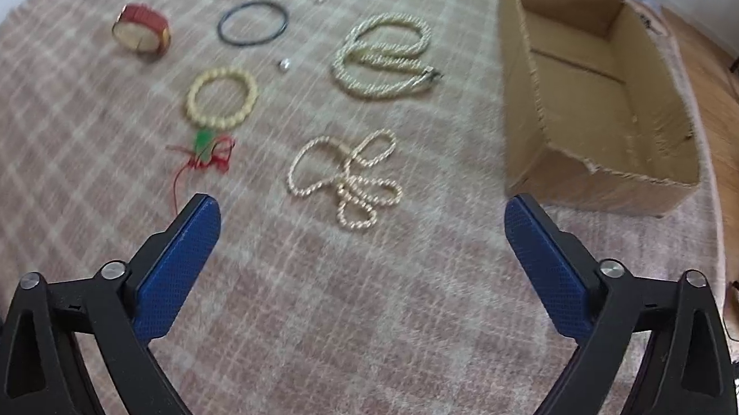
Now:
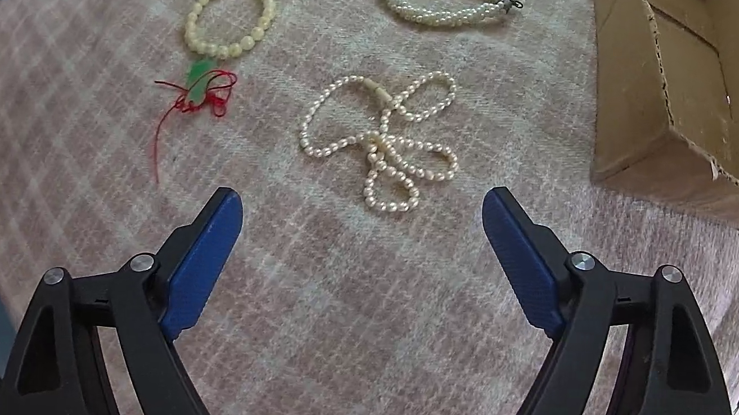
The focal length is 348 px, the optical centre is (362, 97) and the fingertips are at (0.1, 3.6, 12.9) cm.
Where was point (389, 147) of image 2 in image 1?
[352, 184]
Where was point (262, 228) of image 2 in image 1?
[266, 248]
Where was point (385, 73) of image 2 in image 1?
[344, 134]
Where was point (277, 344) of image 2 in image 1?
[286, 335]
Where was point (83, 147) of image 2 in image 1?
[103, 199]
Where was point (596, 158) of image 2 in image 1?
[508, 178]
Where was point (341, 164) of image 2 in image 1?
[319, 199]
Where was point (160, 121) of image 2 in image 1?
[175, 177]
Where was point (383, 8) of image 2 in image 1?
[338, 87]
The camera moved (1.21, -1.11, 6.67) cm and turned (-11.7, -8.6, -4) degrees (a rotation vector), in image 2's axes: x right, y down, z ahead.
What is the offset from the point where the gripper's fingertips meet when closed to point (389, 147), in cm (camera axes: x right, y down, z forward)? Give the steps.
In image 1: (352, 184)
Lens distortion: too large to triangulate
Depth by eye ~ 15.2 cm
Right of the camera = (x - centre x) * depth / focal length = (389 - 362) * 15.2 / 348 = 1.2 cm
Down from the camera = (y - centre y) * depth / focal length = (147 - 97) * 15.2 / 348 = 2.2 cm
From the fingertips = (right, down, depth) - fingertips = (1.2, 2.2, 15.2) - (0.1, 3.6, 12.9) = (1.1, -1.4, 2.3) cm
If I closed now, would that point be between the fingertips? no
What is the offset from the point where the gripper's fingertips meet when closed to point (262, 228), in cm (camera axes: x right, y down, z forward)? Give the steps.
In image 1: (266, 248)
Lens distortion: too large to triangulate
Depth by eye ~ 14.0 cm
Right of the camera ~ -4.4 cm
Down from the camera ~ 5.8 cm
From the fingertips = (right, down, depth) - fingertips = (-4.4, 5.8, 14.0) - (0.1, 3.6, 12.9) = (-4.5, 2.2, 1.1) cm
If I closed now, would that point be between the fingertips? no
